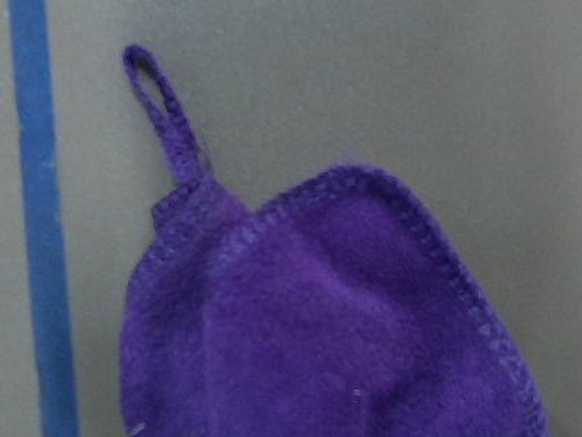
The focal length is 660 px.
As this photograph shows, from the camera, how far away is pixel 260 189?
0.593 feet

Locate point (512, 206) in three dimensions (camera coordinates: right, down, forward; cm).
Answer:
(6.1, -0.3, 18.2)

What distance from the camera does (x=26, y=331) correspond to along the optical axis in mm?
177

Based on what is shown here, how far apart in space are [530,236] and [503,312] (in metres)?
0.022

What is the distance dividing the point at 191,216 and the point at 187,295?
2.2 cm

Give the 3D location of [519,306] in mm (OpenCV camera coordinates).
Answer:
(62, 24, 181)

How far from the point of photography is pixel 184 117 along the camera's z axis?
7.13 inches

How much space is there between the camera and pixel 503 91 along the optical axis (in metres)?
0.184

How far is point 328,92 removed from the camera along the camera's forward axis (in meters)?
0.183

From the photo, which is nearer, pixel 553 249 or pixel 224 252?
pixel 224 252

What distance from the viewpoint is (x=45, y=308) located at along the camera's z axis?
17.7 centimetres

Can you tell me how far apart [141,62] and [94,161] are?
0.098ft

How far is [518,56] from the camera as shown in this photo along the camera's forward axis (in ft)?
0.607

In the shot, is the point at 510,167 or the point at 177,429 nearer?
the point at 177,429

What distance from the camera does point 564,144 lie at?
7.24 inches

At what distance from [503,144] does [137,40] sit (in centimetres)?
10.4
